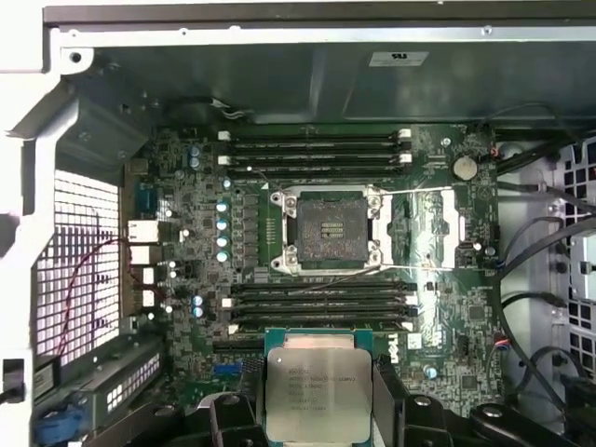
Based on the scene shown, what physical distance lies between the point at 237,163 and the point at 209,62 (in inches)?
4.27

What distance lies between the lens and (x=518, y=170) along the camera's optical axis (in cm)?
33.2

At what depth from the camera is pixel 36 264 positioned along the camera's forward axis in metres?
0.165

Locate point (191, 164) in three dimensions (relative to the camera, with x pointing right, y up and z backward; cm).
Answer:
(-8.7, 5.2, -30.5)

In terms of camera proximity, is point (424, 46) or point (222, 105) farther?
point (222, 105)

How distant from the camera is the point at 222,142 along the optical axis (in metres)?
0.298

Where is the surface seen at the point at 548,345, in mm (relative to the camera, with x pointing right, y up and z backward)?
(225, -105, -325)

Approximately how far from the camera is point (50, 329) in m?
0.183

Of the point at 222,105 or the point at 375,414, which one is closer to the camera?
the point at 375,414

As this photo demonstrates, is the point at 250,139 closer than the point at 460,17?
No

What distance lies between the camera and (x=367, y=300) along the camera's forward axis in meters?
0.307

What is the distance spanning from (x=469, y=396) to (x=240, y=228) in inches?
9.43

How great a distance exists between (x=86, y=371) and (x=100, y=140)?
0.455 ft

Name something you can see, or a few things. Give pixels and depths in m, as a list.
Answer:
- empty square socket [331, 228]: 0.311 m
- flat silver-topped cpu [312, 396]: 0.149 m

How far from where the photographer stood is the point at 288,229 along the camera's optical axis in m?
0.310

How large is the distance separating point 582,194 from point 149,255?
353 mm

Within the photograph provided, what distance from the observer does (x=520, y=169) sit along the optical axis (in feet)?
1.087

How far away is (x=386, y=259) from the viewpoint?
30.1cm
